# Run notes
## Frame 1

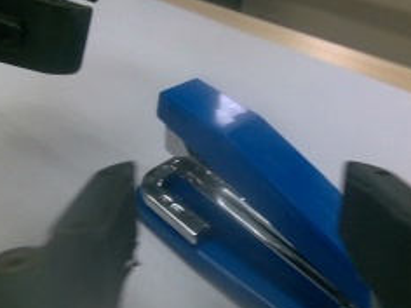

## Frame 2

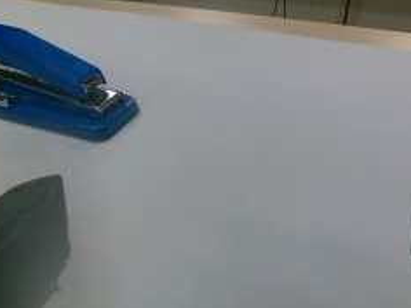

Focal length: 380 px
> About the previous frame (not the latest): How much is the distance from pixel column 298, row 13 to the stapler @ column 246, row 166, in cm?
144.1 centimetres.
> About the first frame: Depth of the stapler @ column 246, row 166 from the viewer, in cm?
14.0 centimetres.
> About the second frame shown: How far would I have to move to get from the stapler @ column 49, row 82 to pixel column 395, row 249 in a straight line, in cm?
23.6 centimetres.
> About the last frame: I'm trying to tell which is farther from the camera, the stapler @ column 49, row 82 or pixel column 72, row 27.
Pixel column 72, row 27.
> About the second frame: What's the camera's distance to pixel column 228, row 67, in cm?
33.6 centimetres.
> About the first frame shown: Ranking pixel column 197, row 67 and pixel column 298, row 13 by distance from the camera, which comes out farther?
Pixel column 298, row 13.
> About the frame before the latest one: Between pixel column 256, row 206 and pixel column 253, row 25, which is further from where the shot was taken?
Pixel column 253, row 25.
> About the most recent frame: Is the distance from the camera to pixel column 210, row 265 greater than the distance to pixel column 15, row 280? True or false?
True.
